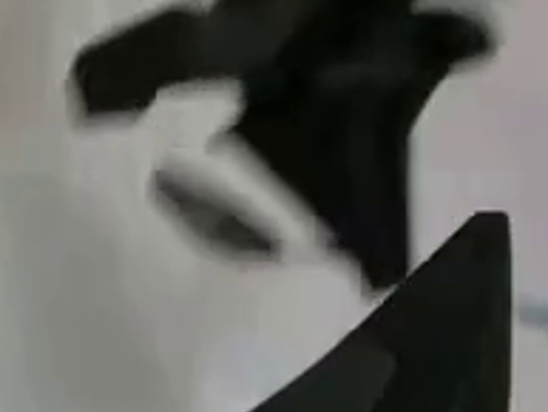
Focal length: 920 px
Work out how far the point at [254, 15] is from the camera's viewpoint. ~0.267 metres
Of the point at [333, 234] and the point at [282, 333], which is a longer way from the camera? the point at [282, 333]
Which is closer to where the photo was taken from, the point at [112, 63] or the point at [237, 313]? the point at [112, 63]
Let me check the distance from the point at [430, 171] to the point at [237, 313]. ~0.155 metres
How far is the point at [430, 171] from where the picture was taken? ~0.565 metres
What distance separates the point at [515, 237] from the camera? ~0.559 metres
